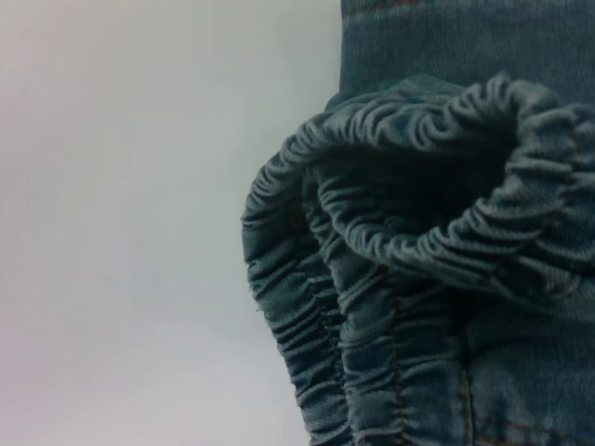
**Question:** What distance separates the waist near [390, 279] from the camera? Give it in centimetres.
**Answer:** ~17.0 centimetres

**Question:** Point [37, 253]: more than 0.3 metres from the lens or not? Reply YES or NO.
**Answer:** NO

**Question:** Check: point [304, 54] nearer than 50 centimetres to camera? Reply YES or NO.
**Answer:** YES

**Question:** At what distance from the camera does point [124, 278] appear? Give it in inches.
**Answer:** ~8.2 inches

